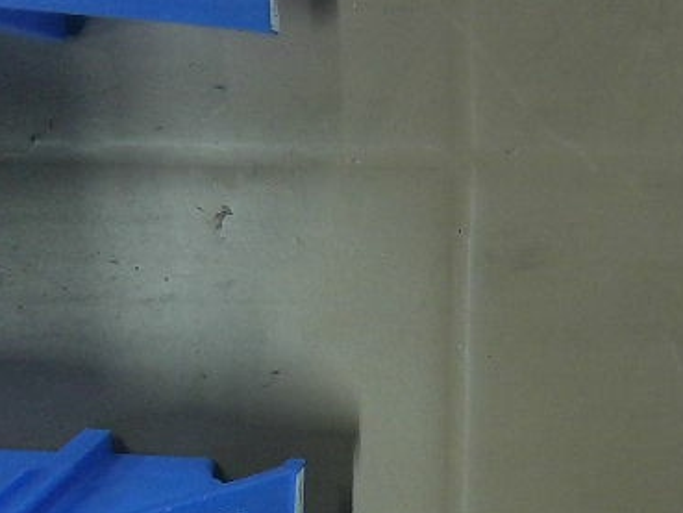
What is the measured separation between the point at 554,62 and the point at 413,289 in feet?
0.425

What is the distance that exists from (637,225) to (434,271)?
104 mm

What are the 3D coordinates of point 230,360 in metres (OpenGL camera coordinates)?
(-0.056, -0.053, -0.443)

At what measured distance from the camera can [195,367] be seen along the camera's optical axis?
0.446m

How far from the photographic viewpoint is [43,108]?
43.5cm

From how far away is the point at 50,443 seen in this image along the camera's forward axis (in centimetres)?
45.9

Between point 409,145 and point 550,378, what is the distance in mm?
138

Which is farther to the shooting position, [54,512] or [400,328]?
[400,328]

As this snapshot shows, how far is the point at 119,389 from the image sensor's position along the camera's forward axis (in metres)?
0.451

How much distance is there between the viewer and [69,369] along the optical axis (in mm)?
452

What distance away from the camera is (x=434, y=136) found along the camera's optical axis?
41.7 centimetres

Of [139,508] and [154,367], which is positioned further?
[154,367]

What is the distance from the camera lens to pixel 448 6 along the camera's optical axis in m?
0.408

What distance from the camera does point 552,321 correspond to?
1.387ft

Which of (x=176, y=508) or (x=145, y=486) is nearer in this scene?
(x=176, y=508)

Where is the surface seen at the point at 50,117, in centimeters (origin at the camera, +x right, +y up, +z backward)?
(-13.8, 6.6, -43.5)

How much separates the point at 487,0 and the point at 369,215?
116 mm

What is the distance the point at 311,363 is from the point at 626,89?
0.206 meters

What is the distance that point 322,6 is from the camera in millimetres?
414

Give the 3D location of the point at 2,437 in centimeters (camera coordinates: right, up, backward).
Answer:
(-17.4, -9.4, -46.1)

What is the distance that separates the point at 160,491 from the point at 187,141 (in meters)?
0.167
